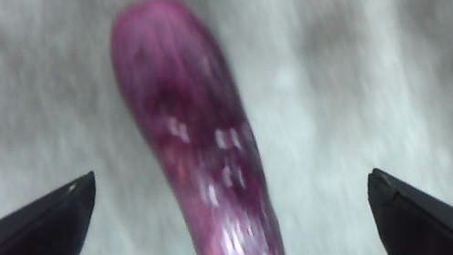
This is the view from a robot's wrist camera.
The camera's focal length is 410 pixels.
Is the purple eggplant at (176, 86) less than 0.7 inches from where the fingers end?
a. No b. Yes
a.
